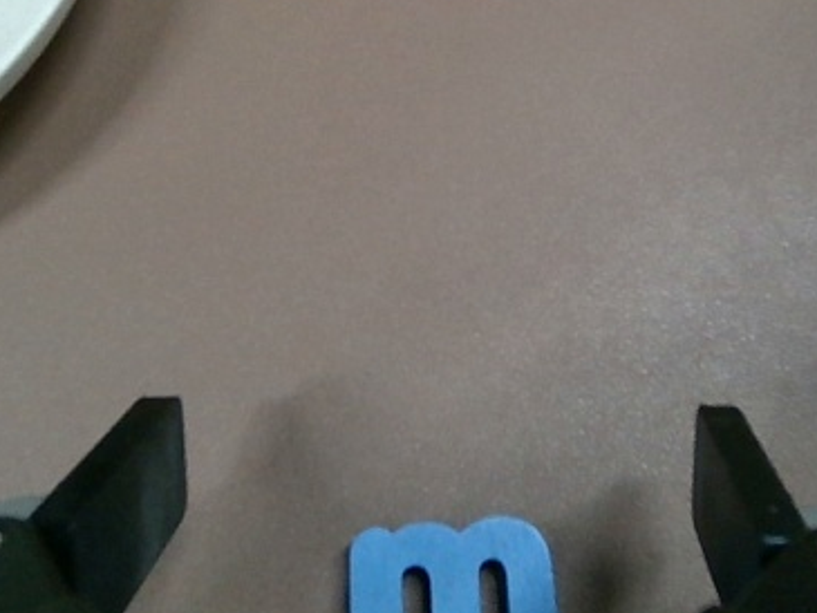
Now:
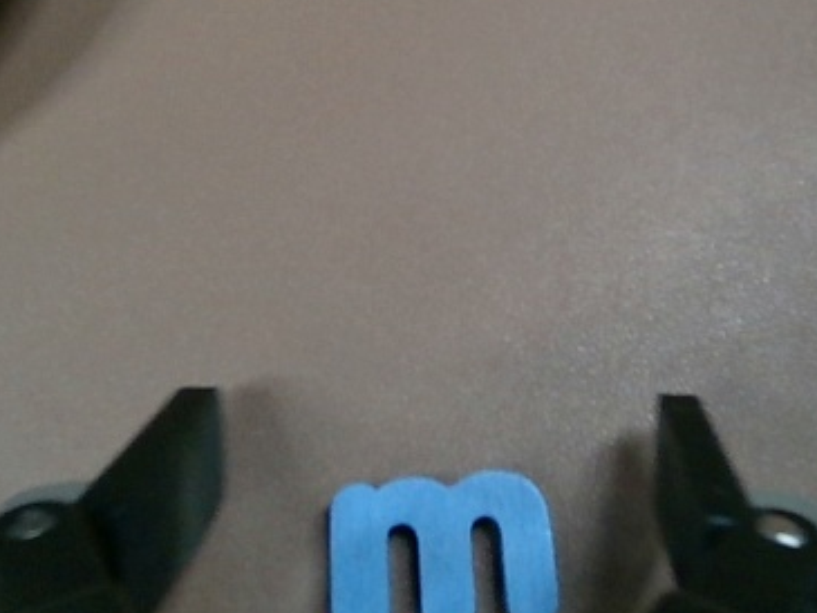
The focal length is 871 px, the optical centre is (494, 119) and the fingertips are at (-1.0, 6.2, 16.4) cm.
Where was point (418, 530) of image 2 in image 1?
[431, 572]
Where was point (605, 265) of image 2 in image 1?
[603, 321]
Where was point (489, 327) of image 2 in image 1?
[495, 379]
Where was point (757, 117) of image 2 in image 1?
[746, 181]
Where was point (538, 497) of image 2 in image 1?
[540, 542]
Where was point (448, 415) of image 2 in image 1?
[457, 462]
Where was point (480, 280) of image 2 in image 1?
[487, 334]
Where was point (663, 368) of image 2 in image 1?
[656, 419]
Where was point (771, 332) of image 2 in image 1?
[756, 385]
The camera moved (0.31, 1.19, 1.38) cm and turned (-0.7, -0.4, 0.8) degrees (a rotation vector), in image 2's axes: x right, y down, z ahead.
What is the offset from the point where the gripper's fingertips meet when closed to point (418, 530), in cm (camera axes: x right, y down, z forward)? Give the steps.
Same point in image 1: (431, 572)
Lens distortion: small
With the camera's turn undone = (431, 572) rotated by (0.7, 0.4, -0.8) degrees = (444, 559)
Disparity in y = 559 - 530 = 29 px
Pixels from centre = 559 - 119 = 440 px
Depth = (focal length * move down - pixels from centre * move ahead) / disparity = (871 * 1.19 - 440 * 1.38) / 29 = (1036.49 - 607.2) / 29 = 429.29 / 29 = 14.8 cm
Right of the camera = (x - centre x) * depth / focal length = (418 - 494) * 14.8 / 871 = -1.3 cm
Down from the camera = (y - centre y) * depth / focal length = (530 - 119) * 14.8 / 871 = 7.0 cm
Offset = (right, down, depth) - fingertips = (-1.3, 7.0, 14.8) - (-1.0, 6.2, 16.4) = (-0.3, 0.8, -1.6) cm
Would the fingertips close on that exact spot? yes
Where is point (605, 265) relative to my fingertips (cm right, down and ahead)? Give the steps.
Same point in image 1: (603, 321)
Lens distortion: small
With the camera's turn undone = (603, 321) rotated by (0.7, 0.4, -0.8) degrees = (612, 308)
Disparity in y = 308 - 265 = 43 px
Pixels from centre = 308 - 119 = 189 px
Depth = (focal length * move down - pixels from centre * move ahead) / disparity = (871 * 1.19 - 189 * 1.38) / 43 = (1036.49 - 260.82) / 43 = 775.67 / 43 = 18.0 cm
Right of the camera = (x - centre x) * depth / focal length = (605 - 494) * 18.0 / 871 = 2.3 cm
Down from the camera = (y - centre y) * depth / focal length = (265 - 119) * 18.0 / 871 = 3.0 cm
Offset = (right, down, depth) - fingertips = (2.3, 3.0, 18.0) - (-1.0, 6.2, 16.4) = (3.3, -3.2, 1.6) cm
Would the fingertips close on that exact spot? no
